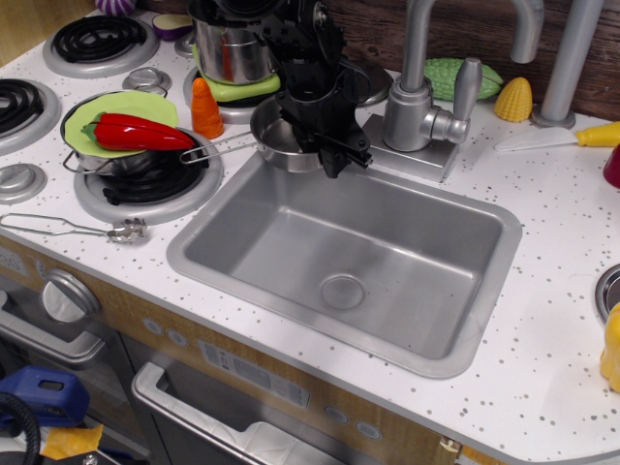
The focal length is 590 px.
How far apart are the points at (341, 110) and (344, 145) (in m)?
0.03
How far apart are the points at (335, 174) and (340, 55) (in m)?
0.12
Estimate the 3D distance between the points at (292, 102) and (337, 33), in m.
0.10
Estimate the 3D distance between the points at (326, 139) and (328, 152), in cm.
1.4
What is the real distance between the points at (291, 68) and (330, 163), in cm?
10.7
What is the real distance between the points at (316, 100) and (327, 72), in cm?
2.2
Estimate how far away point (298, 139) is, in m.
0.53
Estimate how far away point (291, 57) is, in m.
0.42
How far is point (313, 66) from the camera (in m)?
0.42
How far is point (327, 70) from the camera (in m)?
0.44
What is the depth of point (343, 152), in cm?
50.3
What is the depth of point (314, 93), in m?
0.45
